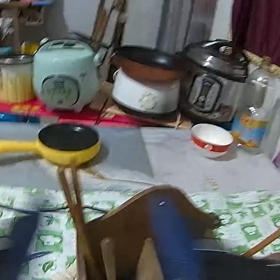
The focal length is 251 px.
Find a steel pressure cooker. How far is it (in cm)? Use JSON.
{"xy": [214, 82], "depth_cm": 73.9}
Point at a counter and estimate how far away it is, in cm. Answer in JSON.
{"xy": [127, 147], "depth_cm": 66.8}
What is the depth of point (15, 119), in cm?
78.2
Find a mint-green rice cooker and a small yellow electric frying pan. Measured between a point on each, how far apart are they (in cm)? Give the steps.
Mint-green rice cooker: pixel (63, 74), depth ≈ 70.8 cm
Small yellow electric frying pan: pixel (70, 145), depth ≈ 57.1 cm
Gap across the image ≈ 20.3 cm
Depth gap = 70.8 - 57.1 = 13.7 cm
Total distance = √(gap across the image² + depth gap²) = √(20.3² + 13.7²) = 24.5 cm
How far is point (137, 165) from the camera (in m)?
0.60
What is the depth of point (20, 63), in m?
0.76
